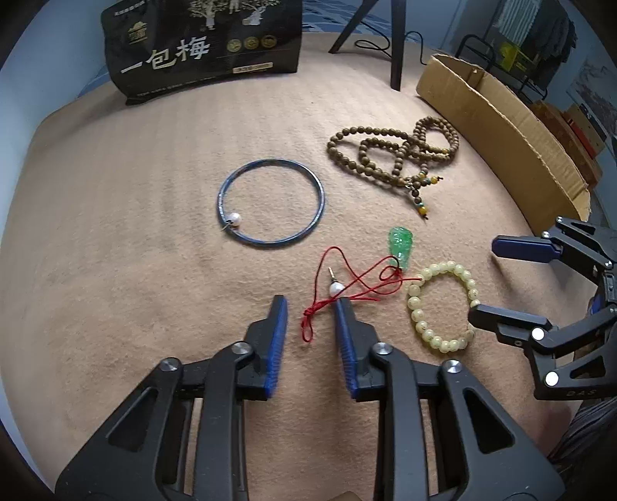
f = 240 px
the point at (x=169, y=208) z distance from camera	14.1 cm
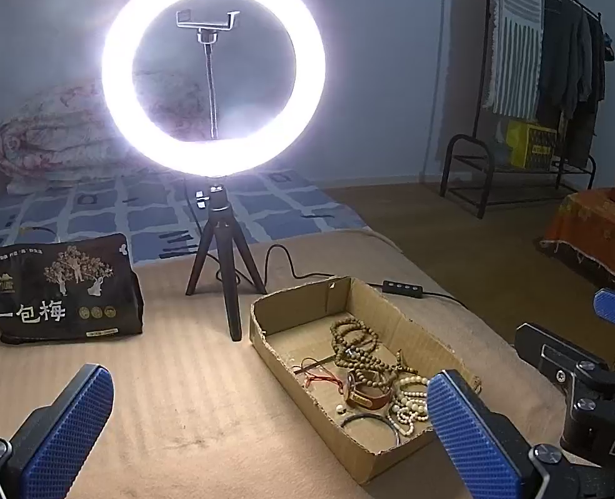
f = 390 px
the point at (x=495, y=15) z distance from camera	150.7 cm
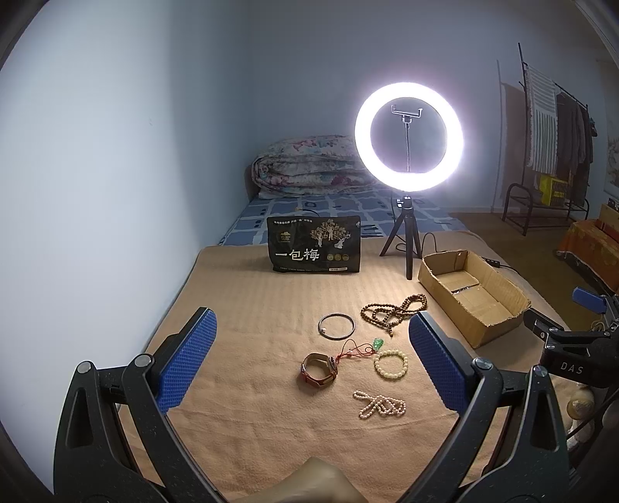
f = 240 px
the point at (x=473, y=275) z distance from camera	51.4 cm
